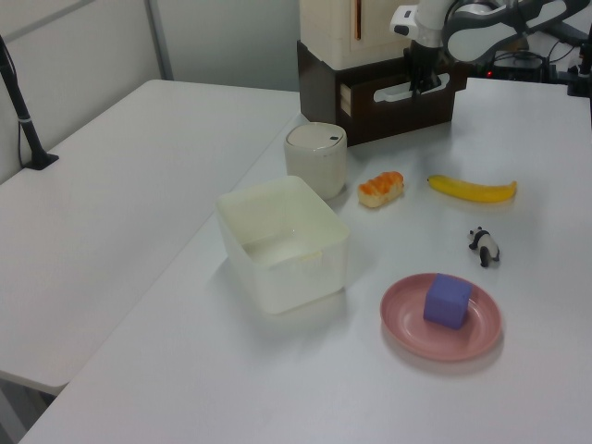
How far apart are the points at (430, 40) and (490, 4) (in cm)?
15.4
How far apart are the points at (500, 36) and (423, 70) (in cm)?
27.4
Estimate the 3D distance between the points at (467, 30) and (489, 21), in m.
0.040
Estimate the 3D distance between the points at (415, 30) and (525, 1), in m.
0.257
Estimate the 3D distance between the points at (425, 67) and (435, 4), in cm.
18.1
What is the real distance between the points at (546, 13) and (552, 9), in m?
0.011
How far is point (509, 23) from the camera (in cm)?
97.1
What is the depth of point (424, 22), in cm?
113.4
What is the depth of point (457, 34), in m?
1.021
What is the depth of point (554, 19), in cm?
94.2
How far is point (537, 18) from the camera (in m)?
0.948
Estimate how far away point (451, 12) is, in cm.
109.9
